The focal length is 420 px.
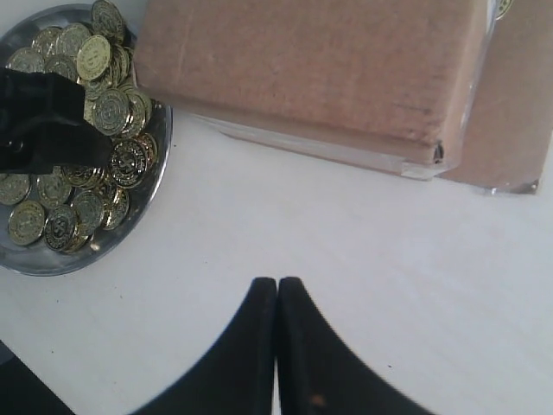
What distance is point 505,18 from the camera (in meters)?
0.234

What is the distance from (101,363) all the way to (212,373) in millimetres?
263

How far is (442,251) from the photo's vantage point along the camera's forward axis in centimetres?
23.5

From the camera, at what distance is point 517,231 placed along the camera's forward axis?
0.738 ft

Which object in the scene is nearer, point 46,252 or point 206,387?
point 206,387

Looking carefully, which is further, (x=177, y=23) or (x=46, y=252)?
(x=46, y=252)

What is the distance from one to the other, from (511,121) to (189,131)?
19.5 centimetres

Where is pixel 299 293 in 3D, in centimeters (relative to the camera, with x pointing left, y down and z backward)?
(-0.6, 2.5, -10.4)

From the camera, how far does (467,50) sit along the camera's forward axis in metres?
0.145

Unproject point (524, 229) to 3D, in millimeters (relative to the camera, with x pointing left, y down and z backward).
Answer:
(-130, 20, -224)

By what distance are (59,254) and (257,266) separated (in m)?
0.149

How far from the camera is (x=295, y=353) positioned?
0.079 meters

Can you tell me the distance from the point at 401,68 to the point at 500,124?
11.2cm

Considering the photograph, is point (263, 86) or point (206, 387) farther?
point (263, 86)

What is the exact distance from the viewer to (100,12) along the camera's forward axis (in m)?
0.313

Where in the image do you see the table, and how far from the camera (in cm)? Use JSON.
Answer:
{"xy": [388, 293], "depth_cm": 24.1}

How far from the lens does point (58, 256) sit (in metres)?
0.308

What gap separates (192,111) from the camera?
190 mm
